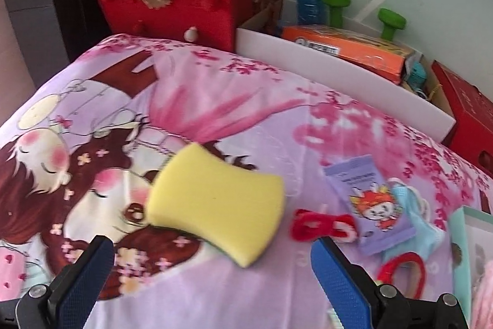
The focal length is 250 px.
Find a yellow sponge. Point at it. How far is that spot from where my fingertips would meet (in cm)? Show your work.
Where the fingertips would meet: pixel (210, 234), depth ~ 13.1 cm
Yellow sponge: pixel (229, 205), depth ~ 18.2 cm
Forward = object depth - fingertip depth = 18.2 - 13.1 = 5.1 cm
Right of the fingertips ~ 1.3 cm
Down from the fingertips ~ -0.8 cm
Distance = sqrt(forward**2 + right**2 + down**2) = sqrt(5.1**2 + 1.3**2 + (-0.8)**2) = 5.3 cm
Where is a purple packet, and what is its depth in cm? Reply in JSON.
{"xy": [356, 181], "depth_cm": 21.9}
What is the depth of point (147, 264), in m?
0.183
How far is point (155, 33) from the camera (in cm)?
44.8
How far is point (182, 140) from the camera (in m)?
0.262
